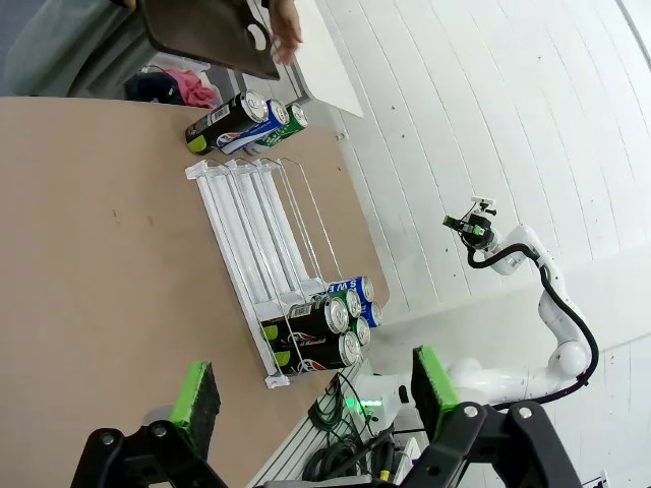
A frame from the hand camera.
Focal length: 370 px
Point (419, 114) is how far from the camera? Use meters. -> 2.023 m
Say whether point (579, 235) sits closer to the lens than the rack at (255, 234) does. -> no
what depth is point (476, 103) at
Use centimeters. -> 187.6 cm
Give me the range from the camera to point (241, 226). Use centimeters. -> 62.1 cm
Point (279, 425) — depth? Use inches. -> 22.3 in
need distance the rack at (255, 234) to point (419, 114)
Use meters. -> 1.712 m
